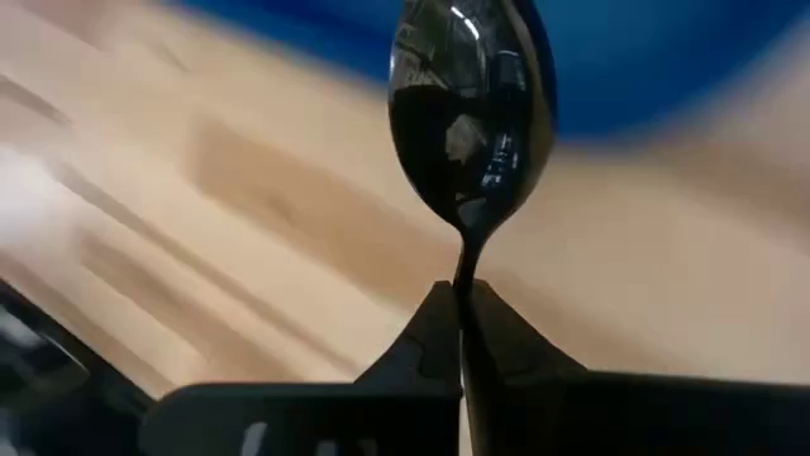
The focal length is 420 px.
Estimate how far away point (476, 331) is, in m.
0.079
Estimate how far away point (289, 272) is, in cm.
19.9
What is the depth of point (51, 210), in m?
0.258
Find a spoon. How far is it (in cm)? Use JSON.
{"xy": [473, 93], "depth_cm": 8.5}
